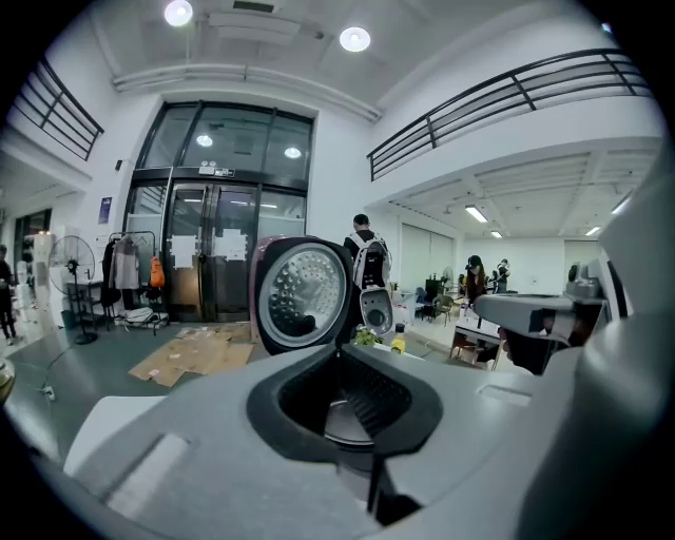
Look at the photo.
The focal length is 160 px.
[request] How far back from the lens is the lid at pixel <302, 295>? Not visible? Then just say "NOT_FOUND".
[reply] 0.33 metres
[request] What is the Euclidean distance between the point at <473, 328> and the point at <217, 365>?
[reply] 2.86 metres
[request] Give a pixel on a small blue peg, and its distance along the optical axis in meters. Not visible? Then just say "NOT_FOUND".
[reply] NOT_FOUND
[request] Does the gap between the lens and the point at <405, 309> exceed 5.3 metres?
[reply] nope
